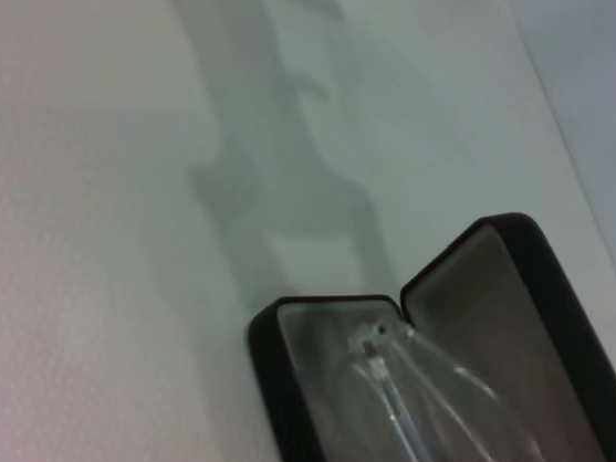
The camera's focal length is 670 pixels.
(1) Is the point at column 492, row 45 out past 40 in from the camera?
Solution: No
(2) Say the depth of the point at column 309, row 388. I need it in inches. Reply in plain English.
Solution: It's 8.2 in away.
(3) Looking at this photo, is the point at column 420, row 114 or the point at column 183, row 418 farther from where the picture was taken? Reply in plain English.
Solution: Probably the point at column 420, row 114.
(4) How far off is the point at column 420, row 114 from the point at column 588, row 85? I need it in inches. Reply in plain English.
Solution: About 8.5 in apart.
